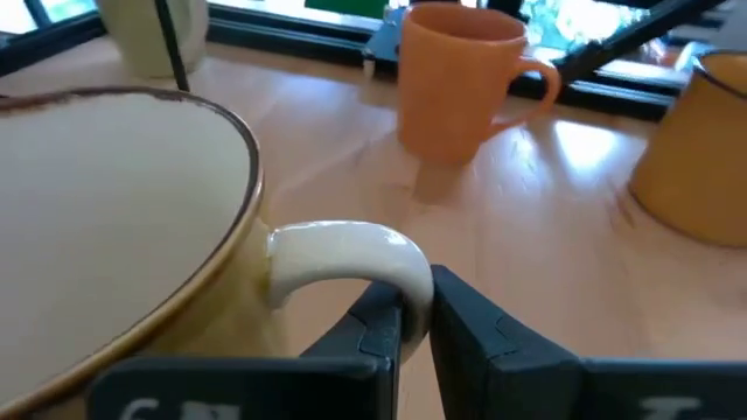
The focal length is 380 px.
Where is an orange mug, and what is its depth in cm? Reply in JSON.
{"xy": [462, 62], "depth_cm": 24.3}
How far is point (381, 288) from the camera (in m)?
0.087
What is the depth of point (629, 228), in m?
0.267
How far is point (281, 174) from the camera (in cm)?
26.9
